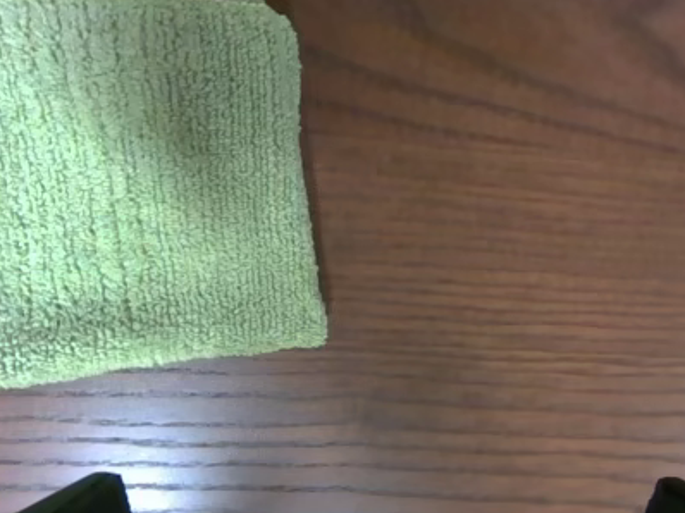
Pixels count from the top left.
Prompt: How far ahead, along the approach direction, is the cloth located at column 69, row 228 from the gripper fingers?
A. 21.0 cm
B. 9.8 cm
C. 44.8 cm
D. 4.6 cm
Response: B

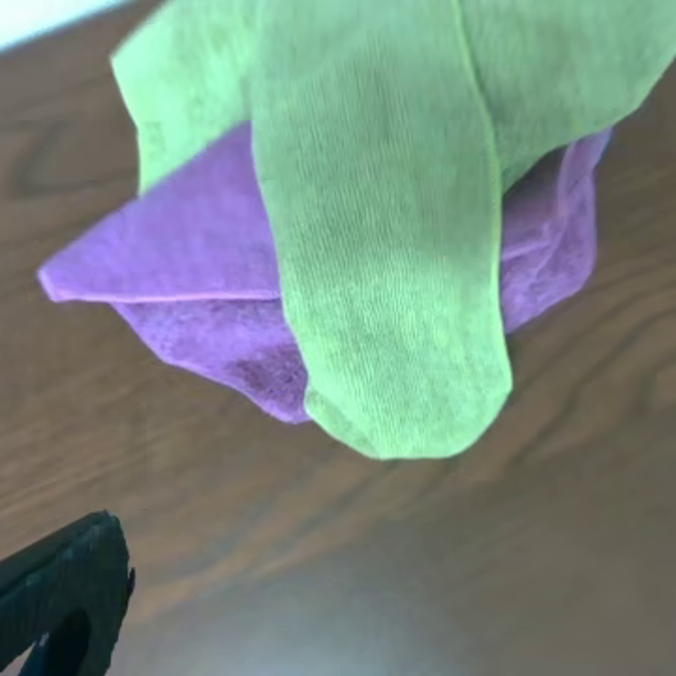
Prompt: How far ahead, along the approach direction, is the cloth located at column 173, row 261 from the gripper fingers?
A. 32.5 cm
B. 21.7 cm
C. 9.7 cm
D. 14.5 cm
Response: B

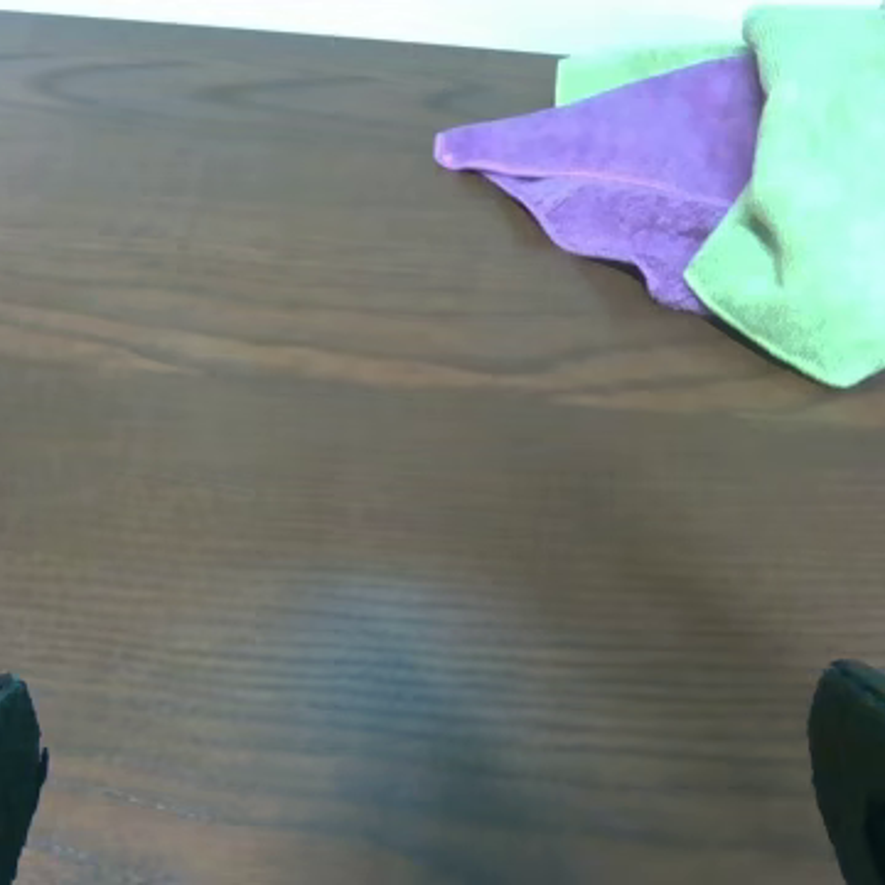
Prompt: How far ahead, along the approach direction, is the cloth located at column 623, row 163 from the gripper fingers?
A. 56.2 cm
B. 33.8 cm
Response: B

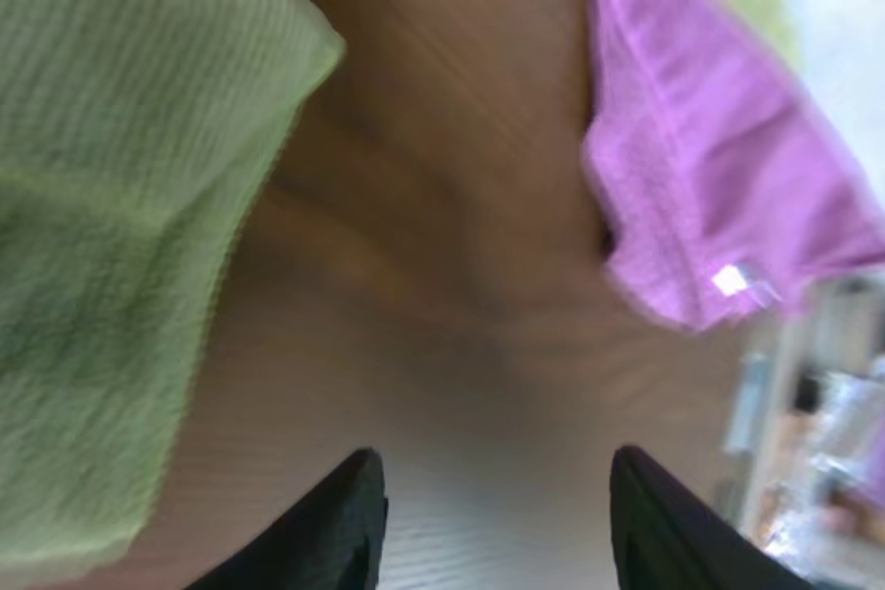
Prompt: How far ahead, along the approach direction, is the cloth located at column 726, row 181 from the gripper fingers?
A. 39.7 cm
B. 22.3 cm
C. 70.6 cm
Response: B

